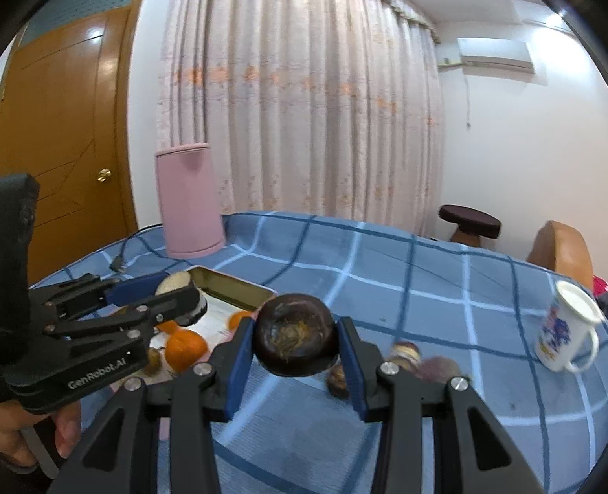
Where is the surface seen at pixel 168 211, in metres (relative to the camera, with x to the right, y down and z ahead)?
(-0.271, -0.076, 0.424)

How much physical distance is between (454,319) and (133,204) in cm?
125.3

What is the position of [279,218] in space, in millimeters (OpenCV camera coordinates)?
(-52, -61, 508)

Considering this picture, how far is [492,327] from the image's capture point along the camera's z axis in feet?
0.819

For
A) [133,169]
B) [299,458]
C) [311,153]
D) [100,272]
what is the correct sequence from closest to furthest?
[299,458]
[100,272]
[133,169]
[311,153]

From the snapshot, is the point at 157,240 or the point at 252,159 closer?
the point at 157,240

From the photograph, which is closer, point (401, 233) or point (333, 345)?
point (333, 345)

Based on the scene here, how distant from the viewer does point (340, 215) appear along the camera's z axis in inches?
59.78

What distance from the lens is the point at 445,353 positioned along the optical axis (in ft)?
0.728

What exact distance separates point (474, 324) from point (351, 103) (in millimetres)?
1432

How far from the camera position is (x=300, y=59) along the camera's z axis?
3.445ft

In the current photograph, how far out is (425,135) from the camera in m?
1.863

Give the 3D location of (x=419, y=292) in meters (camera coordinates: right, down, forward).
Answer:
(0.181, 0.068, 0.340)

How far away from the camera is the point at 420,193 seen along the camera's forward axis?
6.728ft

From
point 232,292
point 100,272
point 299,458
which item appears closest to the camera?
point 299,458

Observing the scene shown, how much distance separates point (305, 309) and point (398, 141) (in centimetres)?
200.8

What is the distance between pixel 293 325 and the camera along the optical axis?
10.6 cm

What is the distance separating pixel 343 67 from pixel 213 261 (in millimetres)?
1394

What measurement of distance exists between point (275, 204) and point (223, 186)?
1.028 ft

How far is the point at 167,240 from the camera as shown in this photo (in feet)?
1.485

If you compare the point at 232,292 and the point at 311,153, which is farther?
the point at 311,153

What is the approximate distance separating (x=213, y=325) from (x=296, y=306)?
20.4cm

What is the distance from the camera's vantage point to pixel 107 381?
0.214 feet
